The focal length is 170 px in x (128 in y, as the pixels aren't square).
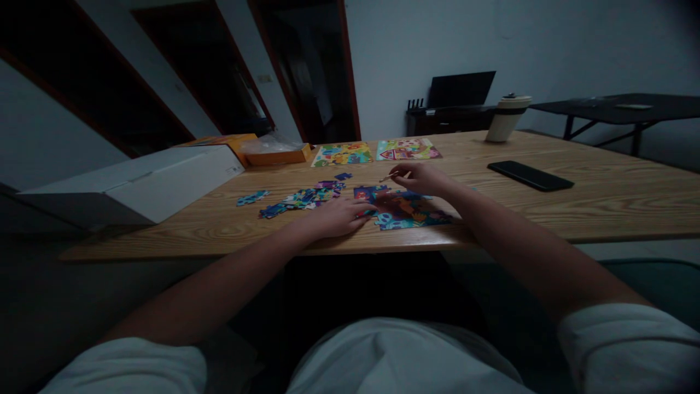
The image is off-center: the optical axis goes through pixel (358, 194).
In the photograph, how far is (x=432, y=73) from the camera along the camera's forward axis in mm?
2022

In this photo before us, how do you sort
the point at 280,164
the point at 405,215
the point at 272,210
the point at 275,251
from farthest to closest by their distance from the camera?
the point at 280,164 → the point at 272,210 → the point at 405,215 → the point at 275,251

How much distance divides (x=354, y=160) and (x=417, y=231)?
43.2 cm

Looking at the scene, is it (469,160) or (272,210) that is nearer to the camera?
(272,210)

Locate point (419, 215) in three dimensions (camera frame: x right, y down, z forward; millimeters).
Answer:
(124, 57, 352)

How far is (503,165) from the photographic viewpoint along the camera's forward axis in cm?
49.8

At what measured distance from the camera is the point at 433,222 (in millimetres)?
332

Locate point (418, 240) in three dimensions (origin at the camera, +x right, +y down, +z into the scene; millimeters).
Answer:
(104, 107, 301)

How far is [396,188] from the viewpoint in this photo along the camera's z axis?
1.482ft

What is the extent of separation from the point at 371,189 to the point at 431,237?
0.699 ft

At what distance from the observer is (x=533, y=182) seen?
412mm

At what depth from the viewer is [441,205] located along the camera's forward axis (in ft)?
1.221

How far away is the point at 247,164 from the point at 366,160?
1.524 feet

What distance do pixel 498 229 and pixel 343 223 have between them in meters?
0.228

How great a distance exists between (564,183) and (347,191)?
1.658 feet

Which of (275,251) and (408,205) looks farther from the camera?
(408,205)

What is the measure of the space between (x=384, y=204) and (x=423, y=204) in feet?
0.282

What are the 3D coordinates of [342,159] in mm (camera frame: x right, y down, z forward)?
(-65, -178, 672)

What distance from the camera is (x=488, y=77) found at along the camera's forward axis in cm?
199.9

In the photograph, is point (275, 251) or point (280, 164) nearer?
point (275, 251)

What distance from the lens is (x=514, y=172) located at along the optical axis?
0.461m

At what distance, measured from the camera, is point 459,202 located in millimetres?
283

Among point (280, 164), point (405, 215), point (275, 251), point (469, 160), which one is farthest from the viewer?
point (280, 164)
